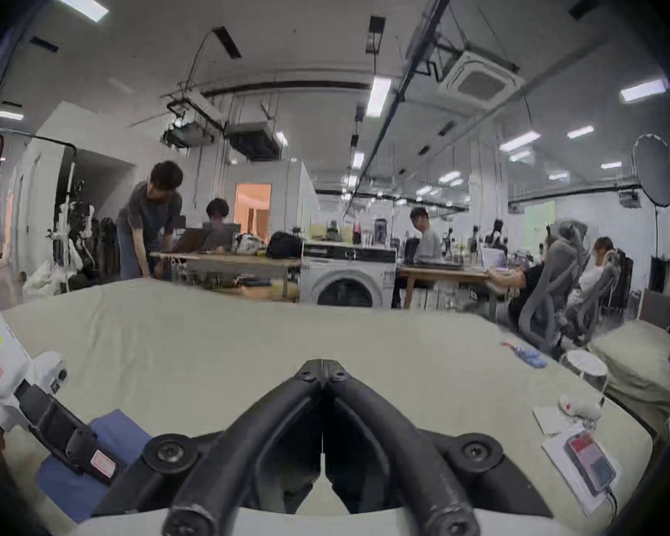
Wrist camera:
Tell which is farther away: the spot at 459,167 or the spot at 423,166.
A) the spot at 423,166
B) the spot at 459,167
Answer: A) the spot at 423,166
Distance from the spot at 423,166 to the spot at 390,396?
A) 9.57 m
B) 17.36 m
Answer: A) 9.57 m
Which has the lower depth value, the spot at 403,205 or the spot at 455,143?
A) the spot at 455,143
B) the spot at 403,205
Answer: A) the spot at 455,143
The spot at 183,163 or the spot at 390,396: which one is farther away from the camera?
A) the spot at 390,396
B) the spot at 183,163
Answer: B) the spot at 183,163
